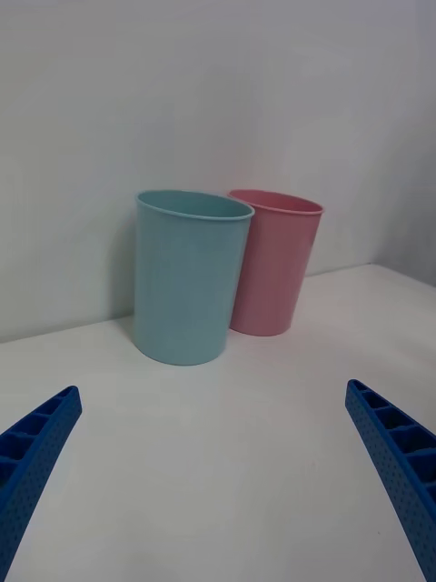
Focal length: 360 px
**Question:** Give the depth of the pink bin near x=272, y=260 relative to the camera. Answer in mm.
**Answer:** 556

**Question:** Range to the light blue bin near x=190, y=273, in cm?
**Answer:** 44.7

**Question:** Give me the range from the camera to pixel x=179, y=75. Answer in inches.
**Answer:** 20.0

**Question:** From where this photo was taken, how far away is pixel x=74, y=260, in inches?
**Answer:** 20.8

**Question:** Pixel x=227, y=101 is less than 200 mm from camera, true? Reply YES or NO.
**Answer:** NO

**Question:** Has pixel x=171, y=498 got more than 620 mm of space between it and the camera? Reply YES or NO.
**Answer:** NO

